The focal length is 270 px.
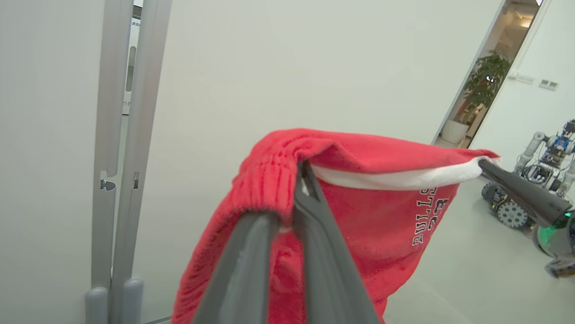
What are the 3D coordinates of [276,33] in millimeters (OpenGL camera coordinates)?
(-20, 229, -453)

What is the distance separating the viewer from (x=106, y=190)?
431mm

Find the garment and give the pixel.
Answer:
(380, 221)

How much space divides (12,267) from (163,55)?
0.431 meters

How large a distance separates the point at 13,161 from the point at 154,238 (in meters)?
0.274

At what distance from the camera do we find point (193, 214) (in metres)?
0.555

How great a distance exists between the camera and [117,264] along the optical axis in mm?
514

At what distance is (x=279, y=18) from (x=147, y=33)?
22.0 cm

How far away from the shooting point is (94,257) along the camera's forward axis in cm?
47.8

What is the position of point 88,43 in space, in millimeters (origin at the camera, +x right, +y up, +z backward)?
(-258, 154, -315)

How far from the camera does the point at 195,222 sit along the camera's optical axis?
569 millimetres

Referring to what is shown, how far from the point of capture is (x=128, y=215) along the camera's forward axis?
0.478 meters

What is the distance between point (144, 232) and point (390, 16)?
0.694m

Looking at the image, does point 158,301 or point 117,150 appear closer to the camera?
point 117,150

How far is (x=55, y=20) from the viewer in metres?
0.285

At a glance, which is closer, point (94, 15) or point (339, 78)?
point (94, 15)

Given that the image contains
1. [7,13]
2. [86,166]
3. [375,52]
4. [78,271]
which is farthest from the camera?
[375,52]

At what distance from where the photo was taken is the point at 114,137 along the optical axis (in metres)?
0.397
